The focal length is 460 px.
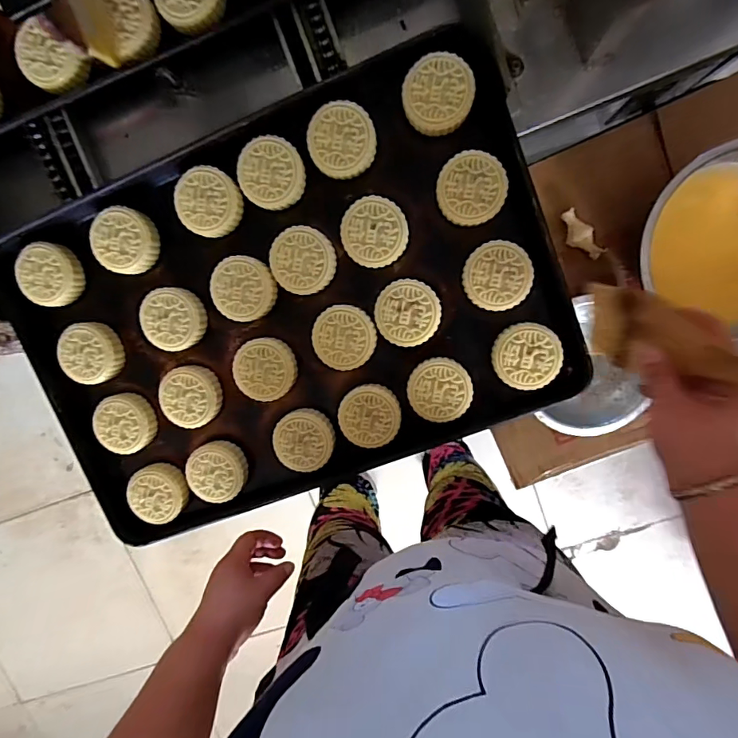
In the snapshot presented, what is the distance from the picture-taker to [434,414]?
51.0 cm

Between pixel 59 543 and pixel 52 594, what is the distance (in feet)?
0.697

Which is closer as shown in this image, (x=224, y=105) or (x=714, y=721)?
(x=714, y=721)

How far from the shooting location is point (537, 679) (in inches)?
8.50

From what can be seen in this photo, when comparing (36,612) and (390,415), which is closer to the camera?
(390,415)

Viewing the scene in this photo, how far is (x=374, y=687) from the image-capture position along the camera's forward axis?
238 mm

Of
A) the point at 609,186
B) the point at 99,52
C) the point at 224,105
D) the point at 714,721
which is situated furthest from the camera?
the point at 609,186

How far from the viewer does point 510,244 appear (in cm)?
47.7

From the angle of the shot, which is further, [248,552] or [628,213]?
[628,213]

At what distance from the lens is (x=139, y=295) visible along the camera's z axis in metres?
0.545

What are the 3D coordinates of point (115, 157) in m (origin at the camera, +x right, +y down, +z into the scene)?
(-0.305, -0.254, 0.559)

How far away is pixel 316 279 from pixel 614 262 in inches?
16.30

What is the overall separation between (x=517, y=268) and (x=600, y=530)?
1101 millimetres

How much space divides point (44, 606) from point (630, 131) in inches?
79.39

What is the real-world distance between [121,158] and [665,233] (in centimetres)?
67.8

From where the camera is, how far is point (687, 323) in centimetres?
34.7

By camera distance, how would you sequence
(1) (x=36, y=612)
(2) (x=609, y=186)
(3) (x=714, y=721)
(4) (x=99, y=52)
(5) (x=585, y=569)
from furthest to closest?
(1) (x=36, y=612), (5) (x=585, y=569), (2) (x=609, y=186), (4) (x=99, y=52), (3) (x=714, y=721)

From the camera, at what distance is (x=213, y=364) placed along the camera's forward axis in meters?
0.557

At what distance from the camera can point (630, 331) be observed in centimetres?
40.5

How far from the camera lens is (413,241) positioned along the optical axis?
510 mm

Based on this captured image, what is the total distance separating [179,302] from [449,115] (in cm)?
34.8

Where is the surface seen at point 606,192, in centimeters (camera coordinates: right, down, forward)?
(32.4, -24.1, 62.2)

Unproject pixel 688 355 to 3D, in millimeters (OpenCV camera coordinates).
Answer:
(245, -10, 348)
